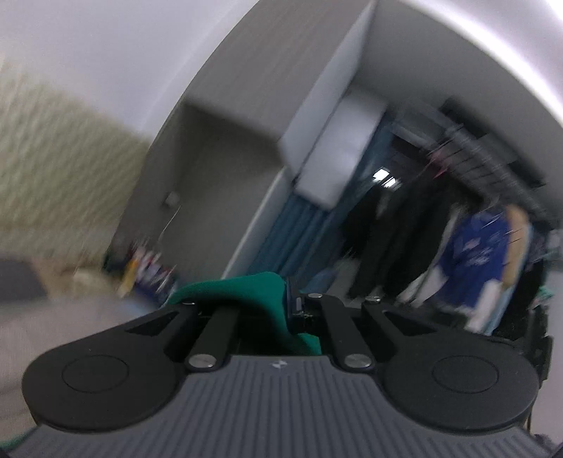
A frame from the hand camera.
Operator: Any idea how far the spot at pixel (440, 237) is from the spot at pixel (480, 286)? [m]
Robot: Estimated: 0.414 metres.
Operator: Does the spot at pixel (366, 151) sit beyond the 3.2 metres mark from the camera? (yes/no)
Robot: no
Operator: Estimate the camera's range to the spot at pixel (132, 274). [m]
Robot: 1.010 metres from the camera.
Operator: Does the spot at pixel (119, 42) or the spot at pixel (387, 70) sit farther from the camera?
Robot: The spot at pixel (387, 70), I'd say.
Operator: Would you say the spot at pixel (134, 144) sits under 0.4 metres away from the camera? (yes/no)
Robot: no
